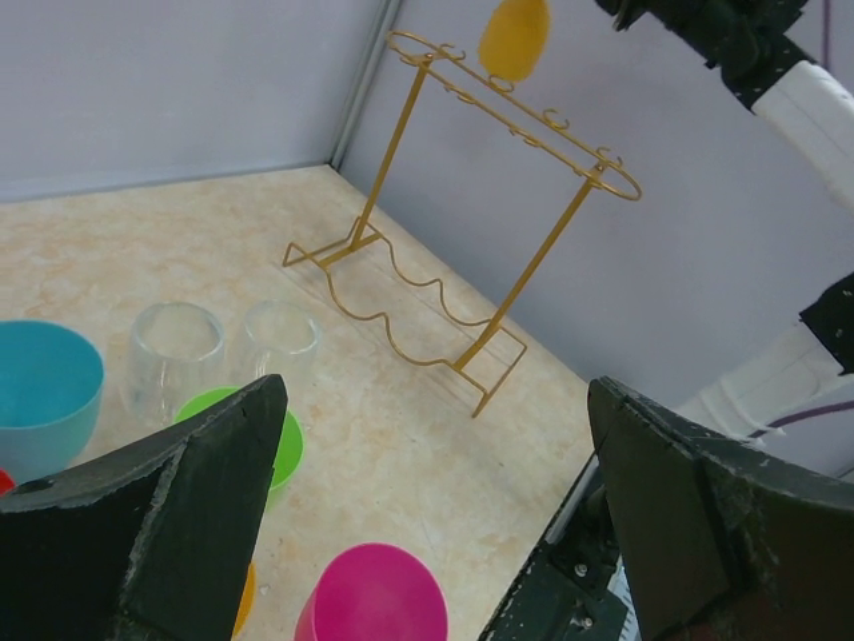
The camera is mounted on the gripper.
The left/right gap between the gripper fingers and the pink cup near x=375, y=593 measures 3.9 cm left.
Measured against the claw, the green cup near x=286, y=470 lies left.
In the photo, the blue cup near x=51, y=367 is found to the left of the gripper.
The approach depth from the fingertips to the blue cup near x=51, y=367 is about 11.6 cm.
The along-axis distance from the fingertips to the green cup near x=286, y=470 works out to 6.3 cm.
